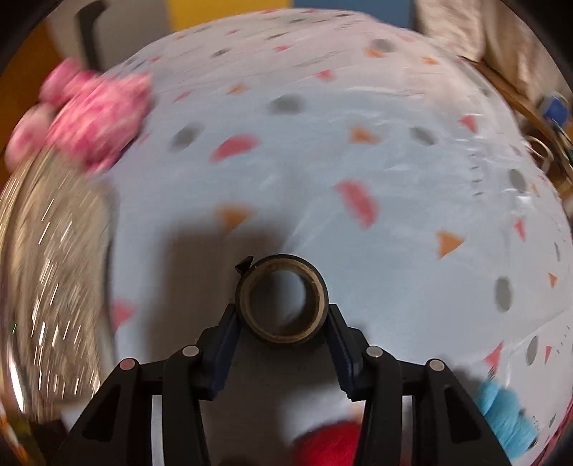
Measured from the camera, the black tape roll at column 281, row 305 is 12.6 cm away.
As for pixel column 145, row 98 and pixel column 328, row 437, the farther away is pixel column 145, row 98.
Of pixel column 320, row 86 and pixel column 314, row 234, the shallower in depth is pixel column 314, row 234.
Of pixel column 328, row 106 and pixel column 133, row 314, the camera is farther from pixel column 328, row 106.
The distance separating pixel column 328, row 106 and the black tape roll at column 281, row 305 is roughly 18.2 cm.
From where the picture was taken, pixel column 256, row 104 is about 18.4 cm away.
